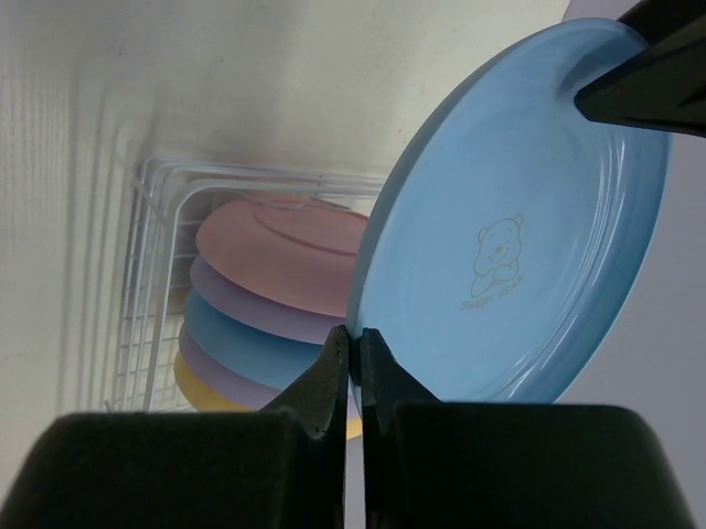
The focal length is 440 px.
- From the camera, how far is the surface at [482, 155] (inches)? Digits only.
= 6.6
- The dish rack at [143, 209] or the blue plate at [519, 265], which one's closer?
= blue plate
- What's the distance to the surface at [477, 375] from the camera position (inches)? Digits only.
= 8.8
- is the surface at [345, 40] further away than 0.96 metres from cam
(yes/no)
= no
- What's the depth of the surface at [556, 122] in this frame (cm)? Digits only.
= 18.2
